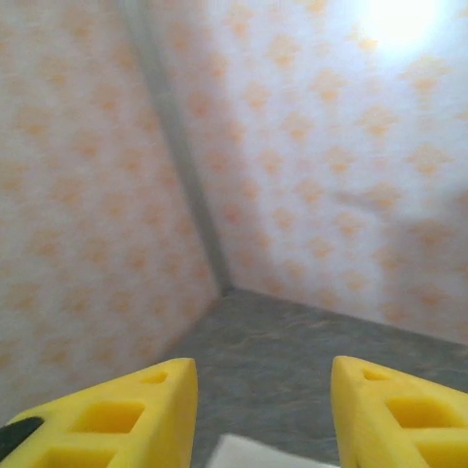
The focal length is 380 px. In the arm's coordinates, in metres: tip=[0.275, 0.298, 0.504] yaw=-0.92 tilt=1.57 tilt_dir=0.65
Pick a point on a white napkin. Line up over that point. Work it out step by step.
White napkin: pixel (235, 452)
Where the gripper would land: below the picture
Gap right in the picture ~ -0.076 m
Gap up in the picture ~ 0.137 m
Picture right, in the arm's axes = (cos(yaw), sin(yaw)) = (cos(-0.92), sin(-0.92)) = (0.606, -0.796)
Picture up, in the arm's axes = (-sin(yaw), cos(yaw)) = (0.796, 0.606)
Move = gap right * picture right + gap up * picture up = -0.076 * (0.606, -0.796) + 0.137 * (0.796, 0.606) = (0.063, 0.144) m
Target = tip + move = (0.275, 0.298) + (0.063, 0.144) = (0.338, 0.442) m
Length of the move = sqrt(0.063**2 + 0.144**2) = 0.157 m
Lined up to begin with (within 0.02 m)? 0.157 >= 0.02, so no
